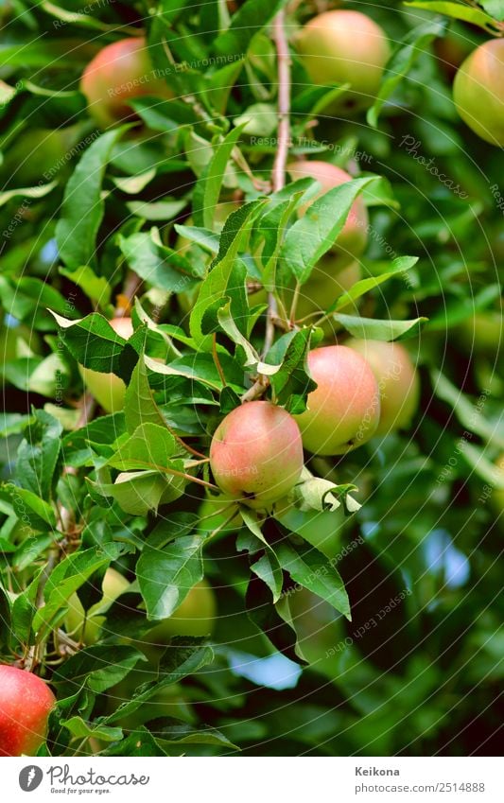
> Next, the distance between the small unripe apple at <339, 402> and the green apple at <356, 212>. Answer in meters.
0.181 meters.
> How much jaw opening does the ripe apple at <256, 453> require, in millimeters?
59 millimeters.
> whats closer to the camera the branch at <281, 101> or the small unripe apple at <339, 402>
The small unripe apple.
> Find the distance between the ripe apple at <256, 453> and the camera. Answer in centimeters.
80.2 centimeters.
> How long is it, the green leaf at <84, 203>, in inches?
3.9 inches.
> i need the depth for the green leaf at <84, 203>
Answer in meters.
1.023 meters.
